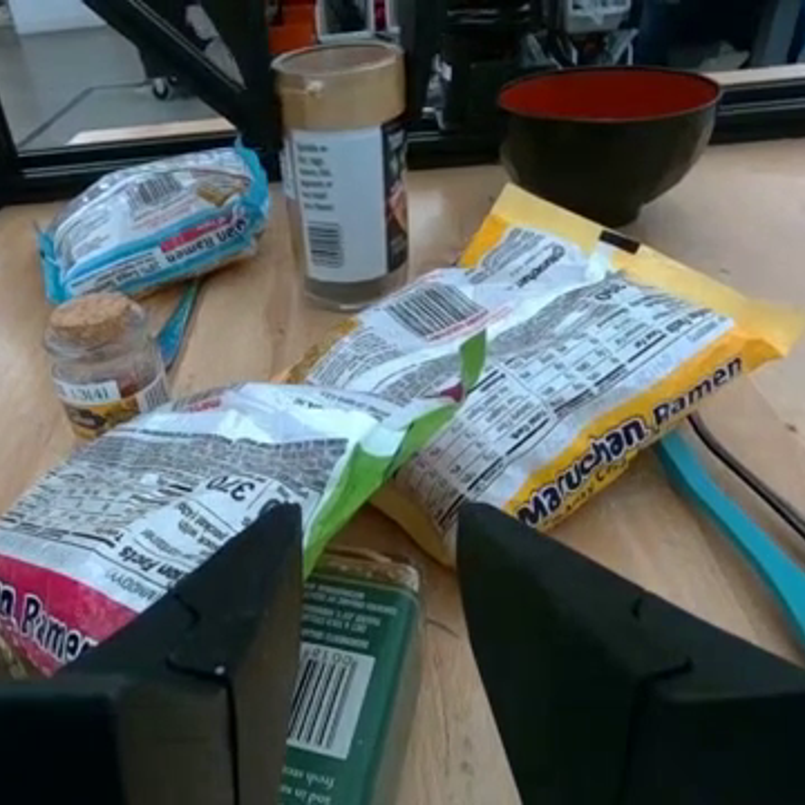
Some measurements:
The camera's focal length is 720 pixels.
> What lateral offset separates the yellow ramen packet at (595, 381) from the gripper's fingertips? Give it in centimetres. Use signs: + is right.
7.6
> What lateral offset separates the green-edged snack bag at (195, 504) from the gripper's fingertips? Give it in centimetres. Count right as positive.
-3.5
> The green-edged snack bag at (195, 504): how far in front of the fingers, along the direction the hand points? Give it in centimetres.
4.5
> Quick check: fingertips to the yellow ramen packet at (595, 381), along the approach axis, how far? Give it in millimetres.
111
